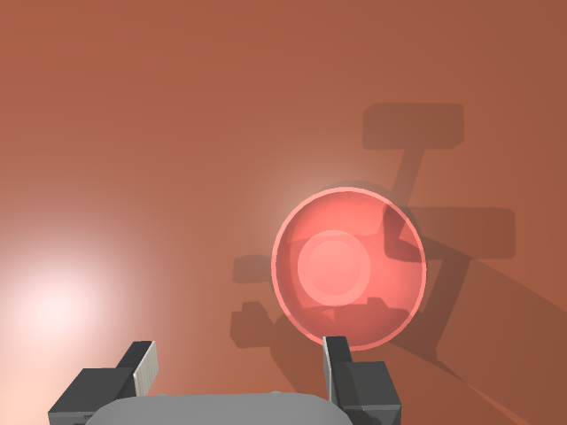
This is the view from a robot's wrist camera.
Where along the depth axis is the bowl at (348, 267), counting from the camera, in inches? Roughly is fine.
12
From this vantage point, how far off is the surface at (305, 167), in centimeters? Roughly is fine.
32
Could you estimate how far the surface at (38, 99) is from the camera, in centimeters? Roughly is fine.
29
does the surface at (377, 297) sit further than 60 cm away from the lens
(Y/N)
N
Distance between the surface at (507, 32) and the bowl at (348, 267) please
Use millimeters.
279
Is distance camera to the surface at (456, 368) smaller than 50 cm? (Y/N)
Y
